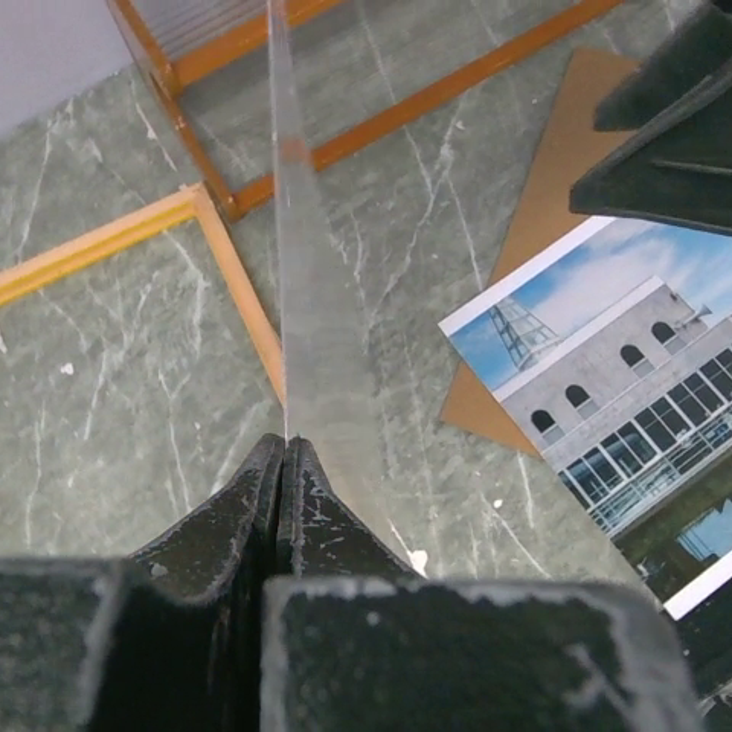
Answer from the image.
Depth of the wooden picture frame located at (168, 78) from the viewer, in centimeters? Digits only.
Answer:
48.4
